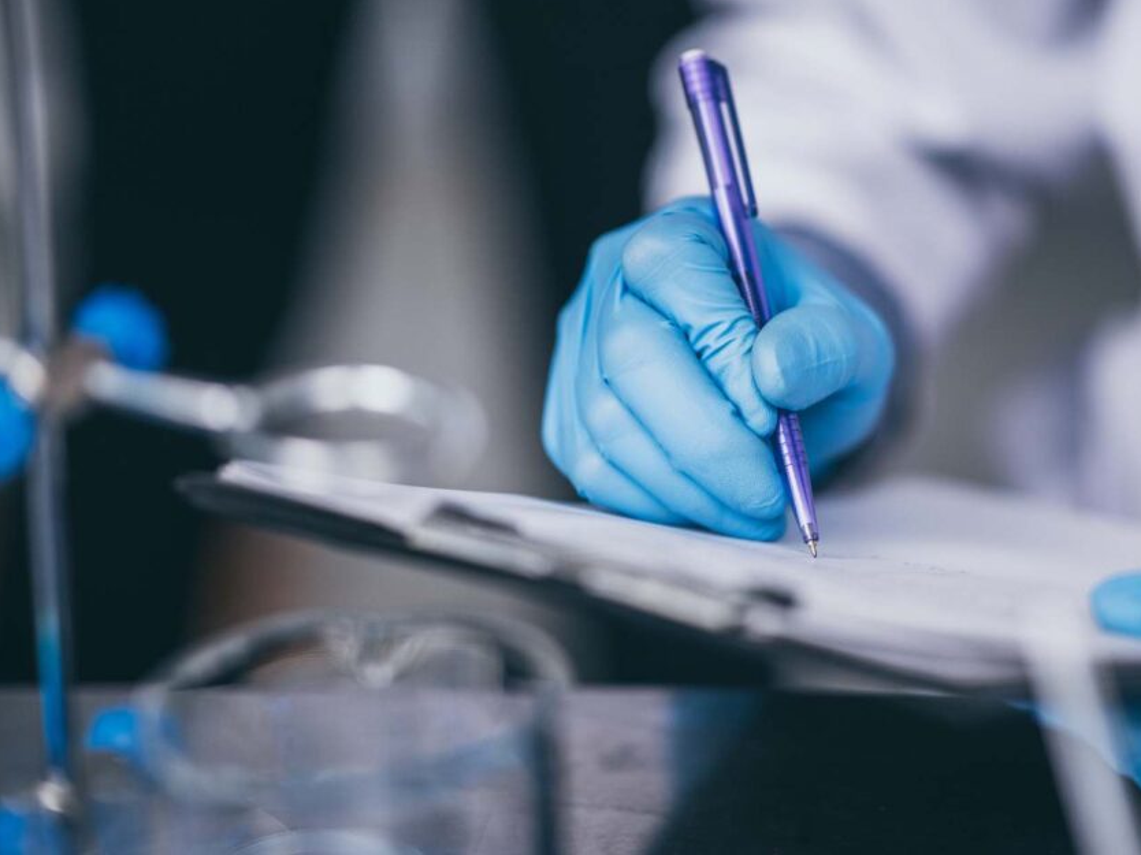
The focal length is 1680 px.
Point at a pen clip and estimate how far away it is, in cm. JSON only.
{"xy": [735, 138], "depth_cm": 47.8}
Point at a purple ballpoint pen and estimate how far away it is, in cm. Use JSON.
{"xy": [739, 245], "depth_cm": 49.4}
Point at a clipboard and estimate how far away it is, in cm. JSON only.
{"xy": [714, 602], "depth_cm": 37.2}
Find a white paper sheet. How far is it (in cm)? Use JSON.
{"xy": [863, 561], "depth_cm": 43.5}
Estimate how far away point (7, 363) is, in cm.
49.5
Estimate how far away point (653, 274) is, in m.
0.50
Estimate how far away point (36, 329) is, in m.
0.49
